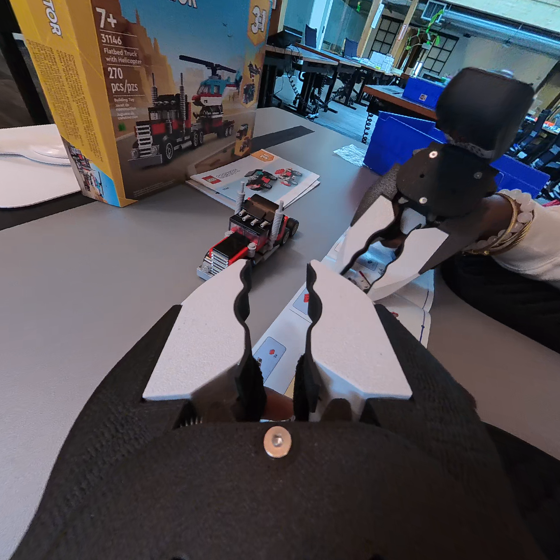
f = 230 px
<question>Work out how far the point at [231, 25] is from the point at [194, 379]. I need it in millimetres.</question>
<answer>365</answer>
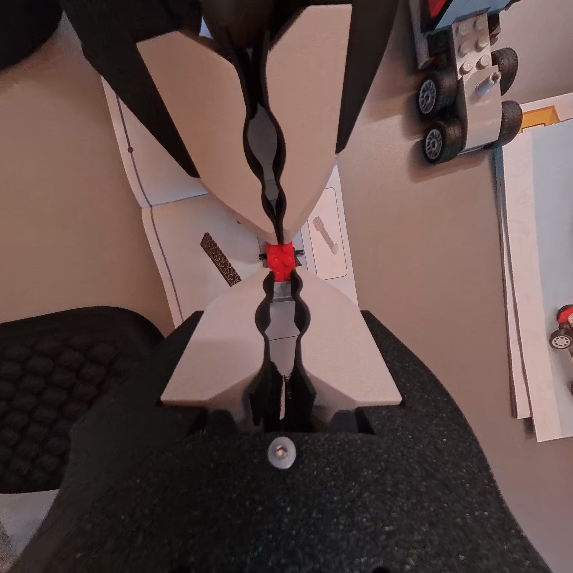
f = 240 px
<question>Work out how far the point at [407, 196] is from the point at [1, 458]. I need it in millimetres.</question>
<answer>325</answer>
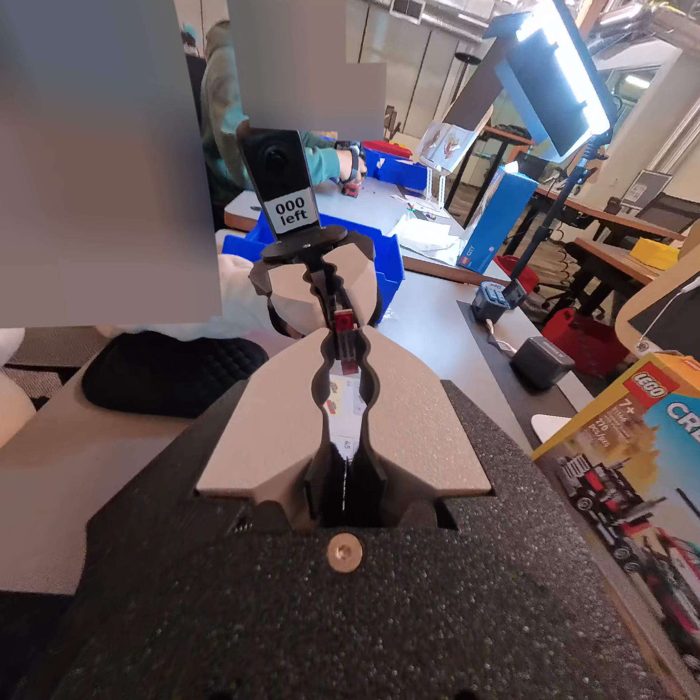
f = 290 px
<question>Work out how far the point at [372, 223] is from the point at [376, 393]. I need it in millimetres.</question>
<answer>910</answer>
